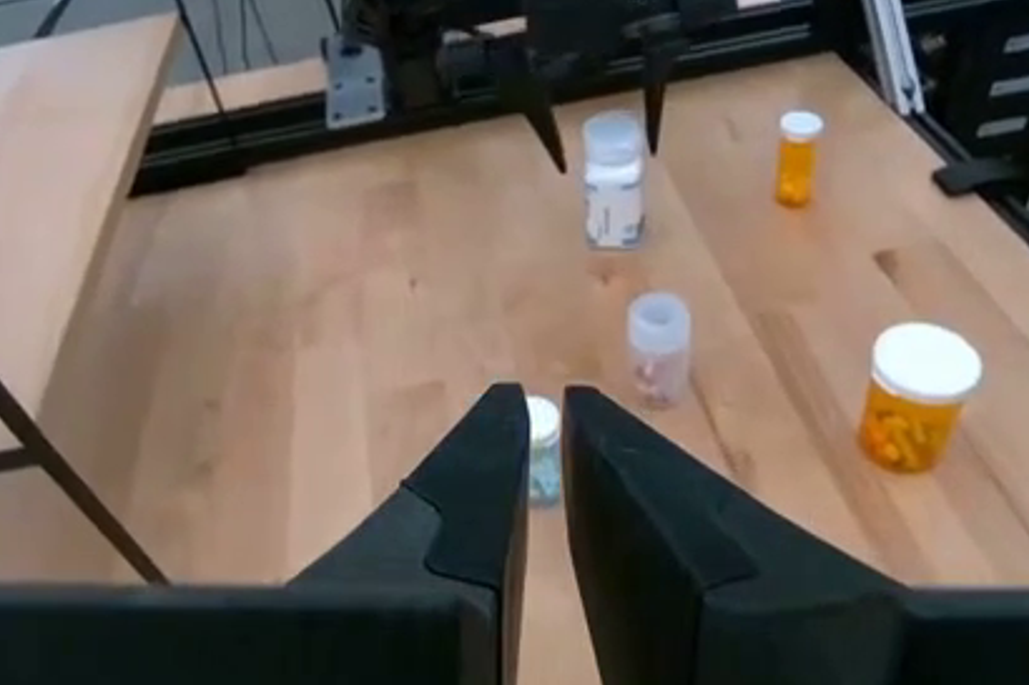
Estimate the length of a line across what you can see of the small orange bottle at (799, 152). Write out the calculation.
Real size ≈ 6.6 cm
Edge pixels: (794, 207), (803, 112)
Size in pixels = √((803 - 794)² + (207 - 112)²) = 95 px
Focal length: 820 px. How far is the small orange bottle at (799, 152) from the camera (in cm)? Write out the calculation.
Depth = focal length · real size / size in pixels = 820 · 6.6 / 95 = 57.0 cm
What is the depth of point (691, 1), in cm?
45.7
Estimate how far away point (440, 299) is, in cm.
54.5
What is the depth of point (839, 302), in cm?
48.9
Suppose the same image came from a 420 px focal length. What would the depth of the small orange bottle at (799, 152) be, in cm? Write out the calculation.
Depth = focal length · real size / size in pixels = 420 · 6.6 / 95 = 29.2 cm
